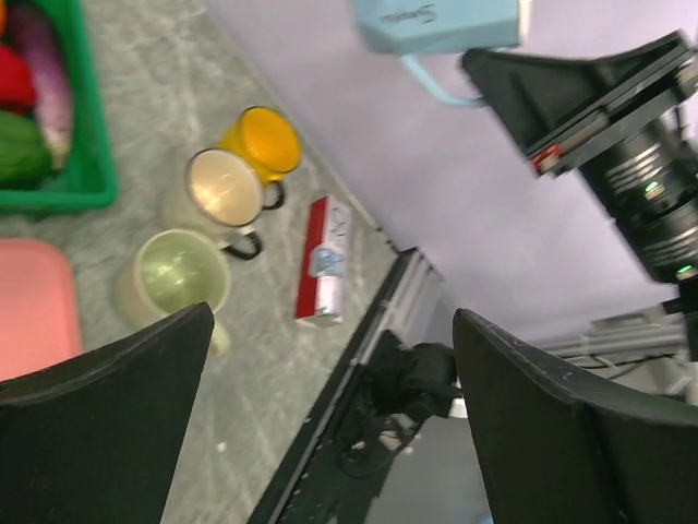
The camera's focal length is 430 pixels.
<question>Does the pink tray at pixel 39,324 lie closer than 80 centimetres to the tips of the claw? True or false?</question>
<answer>True.</answer>
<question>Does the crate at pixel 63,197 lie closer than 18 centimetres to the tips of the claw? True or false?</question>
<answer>False.</answer>
